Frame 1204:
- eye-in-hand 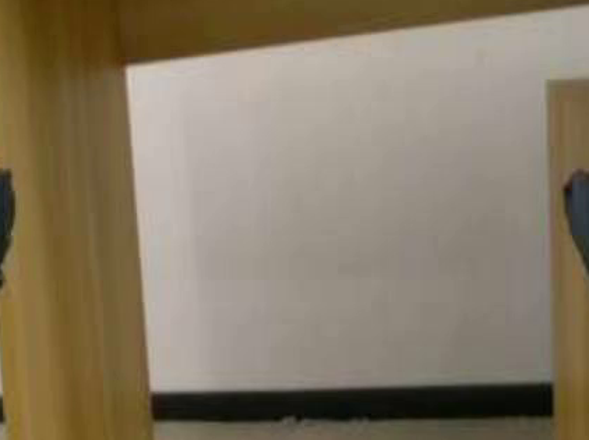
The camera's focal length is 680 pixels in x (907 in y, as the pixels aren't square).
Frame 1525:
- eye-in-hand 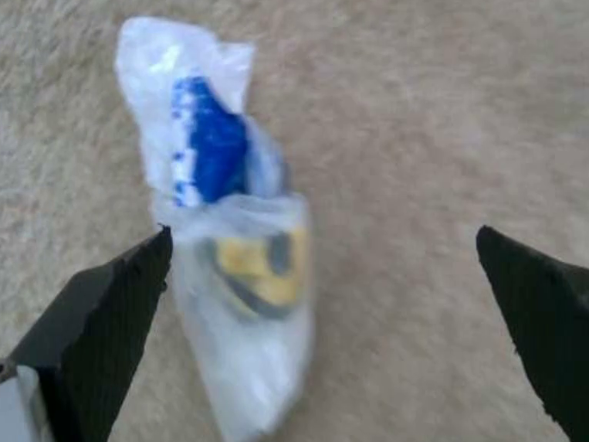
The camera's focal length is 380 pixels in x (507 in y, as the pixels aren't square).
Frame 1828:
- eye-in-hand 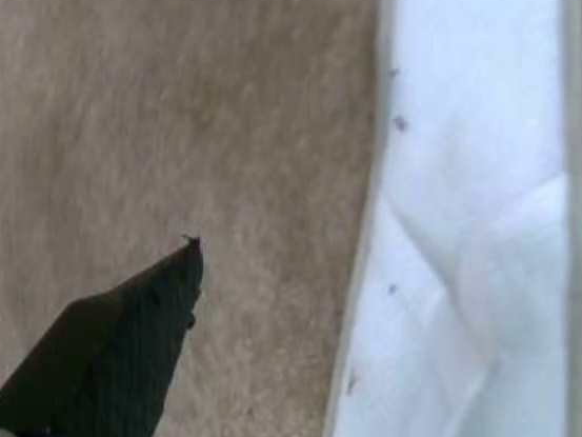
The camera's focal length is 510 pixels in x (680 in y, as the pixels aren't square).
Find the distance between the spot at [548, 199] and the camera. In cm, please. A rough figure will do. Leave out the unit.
16
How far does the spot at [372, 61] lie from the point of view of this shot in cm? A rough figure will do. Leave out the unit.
23
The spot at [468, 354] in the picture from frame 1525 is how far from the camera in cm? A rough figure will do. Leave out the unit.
18
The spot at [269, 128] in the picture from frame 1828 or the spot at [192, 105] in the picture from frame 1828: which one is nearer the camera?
spot at [269, 128] in the picture from frame 1828
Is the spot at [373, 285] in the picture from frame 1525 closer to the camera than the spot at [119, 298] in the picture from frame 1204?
Yes.
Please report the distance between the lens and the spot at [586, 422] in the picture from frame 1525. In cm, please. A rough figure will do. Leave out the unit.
8
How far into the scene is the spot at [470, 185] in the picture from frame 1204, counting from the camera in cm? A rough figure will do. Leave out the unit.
126
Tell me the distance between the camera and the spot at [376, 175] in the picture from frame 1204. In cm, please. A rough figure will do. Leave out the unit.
128
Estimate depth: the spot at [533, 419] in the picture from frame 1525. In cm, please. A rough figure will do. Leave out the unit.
17
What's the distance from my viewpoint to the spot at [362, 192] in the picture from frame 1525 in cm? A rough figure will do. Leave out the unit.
21
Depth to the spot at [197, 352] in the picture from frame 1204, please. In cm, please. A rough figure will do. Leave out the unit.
139
